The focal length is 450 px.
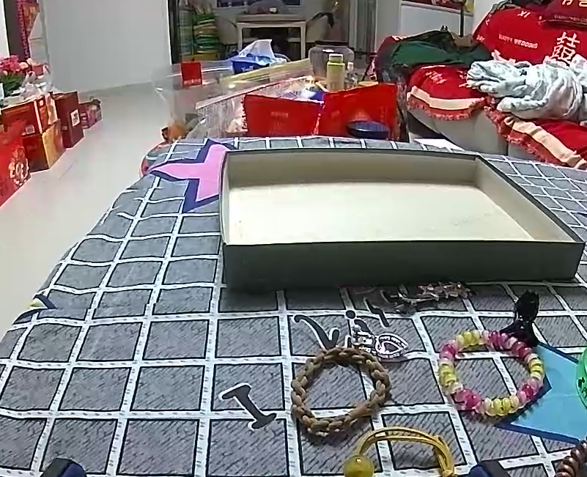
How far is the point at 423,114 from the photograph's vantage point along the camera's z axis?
8.103 feet

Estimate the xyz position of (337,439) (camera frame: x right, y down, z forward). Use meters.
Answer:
(0.021, 0.093, 0.196)

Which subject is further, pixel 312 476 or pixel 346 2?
pixel 346 2

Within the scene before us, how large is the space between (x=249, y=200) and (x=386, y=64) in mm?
2732

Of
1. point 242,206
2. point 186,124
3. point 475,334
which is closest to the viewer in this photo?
point 475,334

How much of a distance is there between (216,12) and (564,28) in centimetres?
460.0

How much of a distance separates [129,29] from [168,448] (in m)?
4.947

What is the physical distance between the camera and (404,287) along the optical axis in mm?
312

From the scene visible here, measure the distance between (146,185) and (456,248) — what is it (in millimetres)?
338

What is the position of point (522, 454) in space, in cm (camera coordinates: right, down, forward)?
(11.6, 10.1, 18.5)

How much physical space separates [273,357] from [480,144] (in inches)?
74.80

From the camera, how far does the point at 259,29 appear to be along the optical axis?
556.5 centimetres

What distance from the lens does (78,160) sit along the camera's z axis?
96.73 inches

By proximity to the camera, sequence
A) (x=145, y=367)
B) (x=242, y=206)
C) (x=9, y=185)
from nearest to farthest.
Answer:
(x=145, y=367)
(x=242, y=206)
(x=9, y=185)

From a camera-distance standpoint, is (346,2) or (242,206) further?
(346,2)

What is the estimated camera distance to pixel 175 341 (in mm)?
256

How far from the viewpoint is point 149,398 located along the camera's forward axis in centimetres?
21.7

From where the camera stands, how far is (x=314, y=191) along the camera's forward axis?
45.4 centimetres

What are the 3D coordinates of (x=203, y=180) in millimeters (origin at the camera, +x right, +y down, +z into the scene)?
(-97, -65, 490)

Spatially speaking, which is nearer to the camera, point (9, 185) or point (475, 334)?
point (475, 334)

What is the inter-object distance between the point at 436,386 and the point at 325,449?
7.6 centimetres

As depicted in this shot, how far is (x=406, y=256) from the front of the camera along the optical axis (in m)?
0.303

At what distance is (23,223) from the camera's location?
5.637ft
